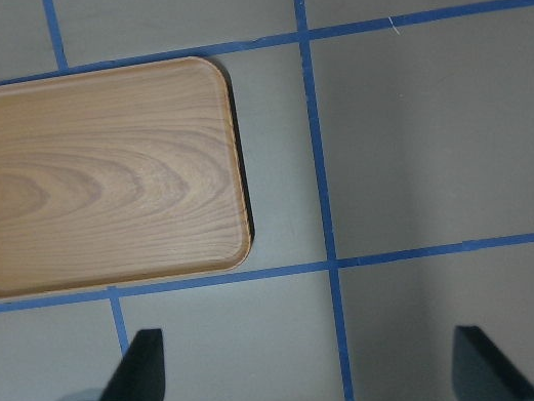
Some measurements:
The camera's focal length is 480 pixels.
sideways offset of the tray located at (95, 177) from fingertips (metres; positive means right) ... -0.195
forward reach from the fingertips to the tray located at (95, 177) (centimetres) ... 33.8
